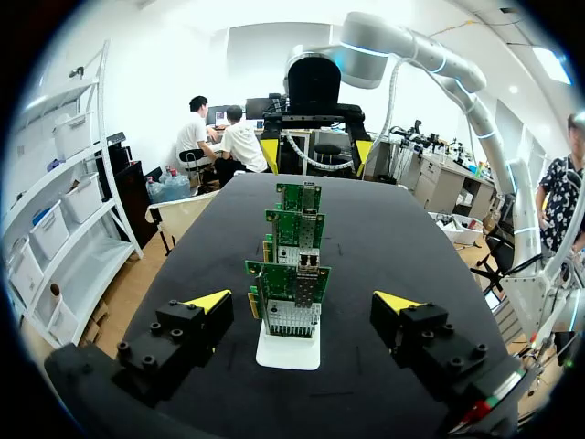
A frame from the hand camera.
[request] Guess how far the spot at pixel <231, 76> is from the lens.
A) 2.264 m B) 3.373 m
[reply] A) 2.264 m
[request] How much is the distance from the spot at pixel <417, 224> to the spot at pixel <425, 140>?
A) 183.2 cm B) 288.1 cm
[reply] A) 183.2 cm
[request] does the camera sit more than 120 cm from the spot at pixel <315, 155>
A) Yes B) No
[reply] A) Yes
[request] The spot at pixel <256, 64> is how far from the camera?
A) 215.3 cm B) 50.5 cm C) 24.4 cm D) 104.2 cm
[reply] A) 215.3 cm
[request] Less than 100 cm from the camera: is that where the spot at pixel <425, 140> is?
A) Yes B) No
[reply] B) No
